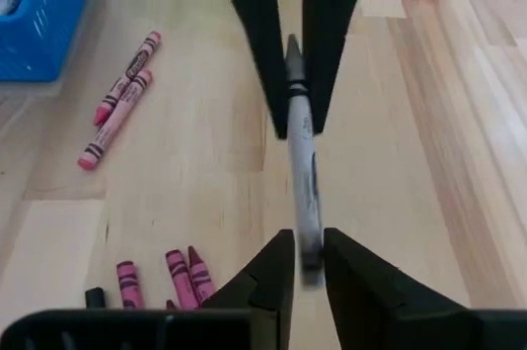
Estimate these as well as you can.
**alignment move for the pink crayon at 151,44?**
Left by 10.8 cm; up by 6.8 cm.

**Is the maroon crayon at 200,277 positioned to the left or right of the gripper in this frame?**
Left.

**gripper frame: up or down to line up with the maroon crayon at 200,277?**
Down.

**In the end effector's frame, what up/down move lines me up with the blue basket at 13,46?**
Up by 6.5 cm.

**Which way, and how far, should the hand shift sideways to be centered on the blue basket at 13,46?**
Left by 16.9 cm.

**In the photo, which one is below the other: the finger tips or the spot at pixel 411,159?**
The finger tips.

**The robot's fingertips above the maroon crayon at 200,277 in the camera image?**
Yes.

